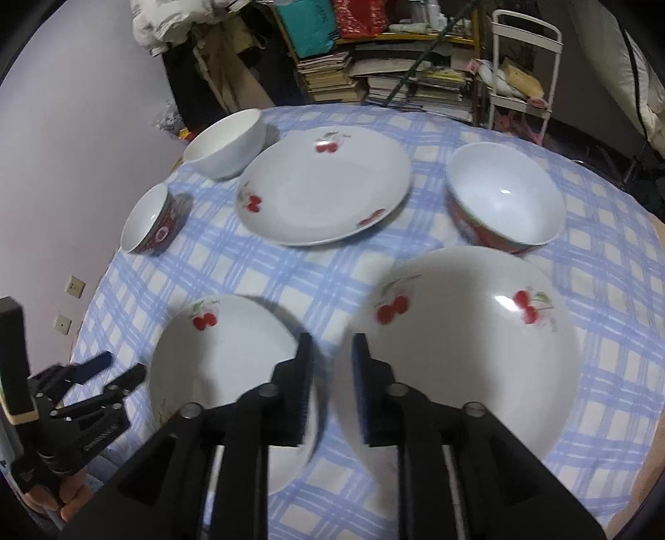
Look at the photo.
How distant is the table seen at (265, 266) from the surface at (141, 394)? Use millimetres. Just the number. -> 230
The table seen at (265, 266): less than 200 mm from camera? Yes or no? -> No
Next: the surface at (421, 254) or the surface at (138, 233), which is closer to the camera? -> surface at (421, 254)
Report the depth value at the surface at (343, 174). Use millimetres. Just the number. -> 274
Please report the distance between the lens and the surface at (141, 394). Use millimetres. Just the number. -> 224
